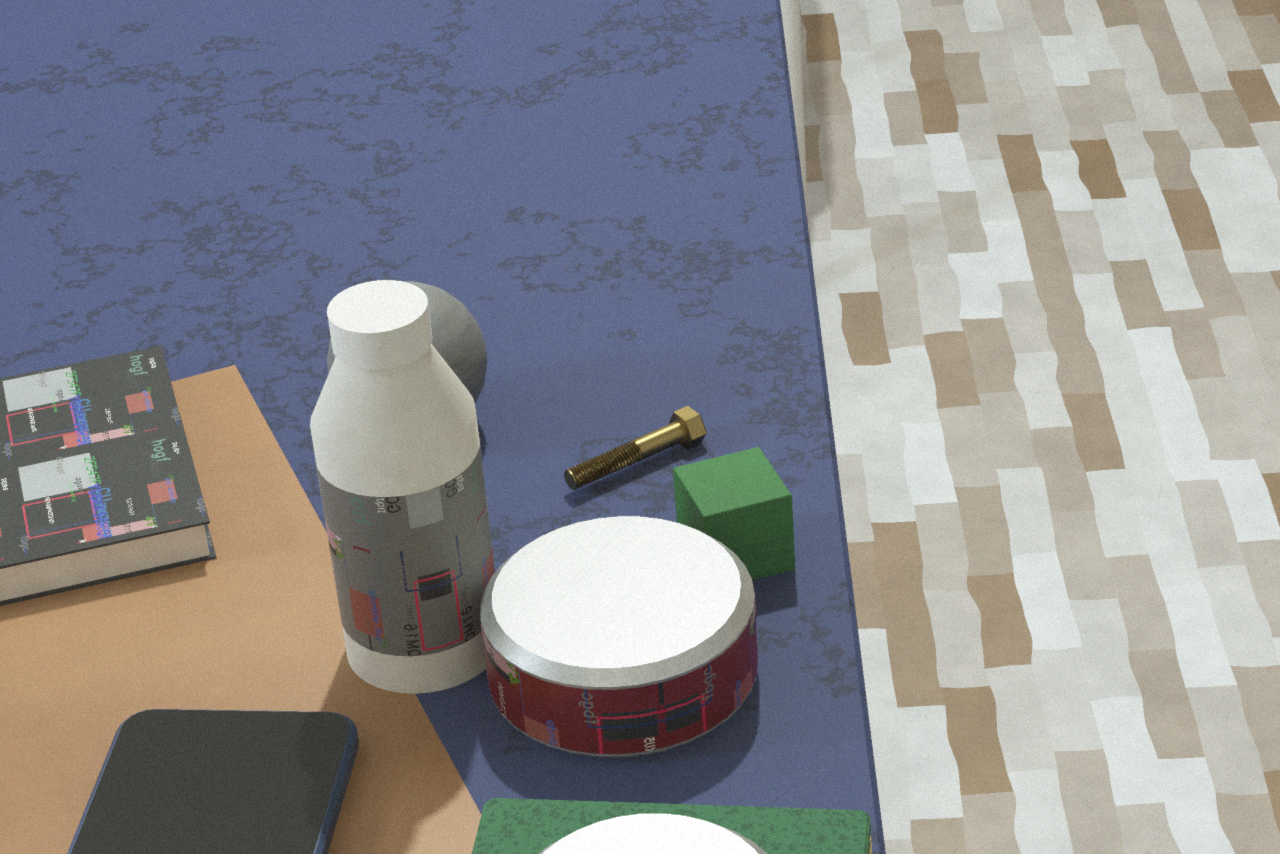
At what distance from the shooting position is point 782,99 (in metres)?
1.193

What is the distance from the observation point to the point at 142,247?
112.3cm

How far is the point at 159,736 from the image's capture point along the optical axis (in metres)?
0.850

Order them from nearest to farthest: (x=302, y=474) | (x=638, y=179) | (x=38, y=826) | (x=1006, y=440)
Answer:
(x=38, y=826) → (x=302, y=474) → (x=638, y=179) → (x=1006, y=440)

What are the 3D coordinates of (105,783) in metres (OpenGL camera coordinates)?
(-0.161, -0.107, -0.833)

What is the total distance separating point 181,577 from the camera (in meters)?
0.932

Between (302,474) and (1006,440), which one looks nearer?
(302,474)

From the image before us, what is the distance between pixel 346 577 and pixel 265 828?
0.087m

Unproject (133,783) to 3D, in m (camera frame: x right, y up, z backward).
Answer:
(-0.152, -0.107, -0.832)

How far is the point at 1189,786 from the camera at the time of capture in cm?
198.5

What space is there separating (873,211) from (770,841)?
1998mm

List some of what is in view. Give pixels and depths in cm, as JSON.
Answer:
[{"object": "bolt", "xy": [640, 448], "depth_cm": 96.2}, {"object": "cube", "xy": [739, 508], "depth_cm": 89.2}]

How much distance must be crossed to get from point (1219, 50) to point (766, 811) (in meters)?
2.321

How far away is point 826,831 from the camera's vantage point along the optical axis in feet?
2.449

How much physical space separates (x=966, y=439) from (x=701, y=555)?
152.8 centimetres

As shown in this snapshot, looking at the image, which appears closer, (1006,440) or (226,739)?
(226,739)

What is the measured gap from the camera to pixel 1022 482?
2.311 m

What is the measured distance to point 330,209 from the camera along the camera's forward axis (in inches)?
44.83
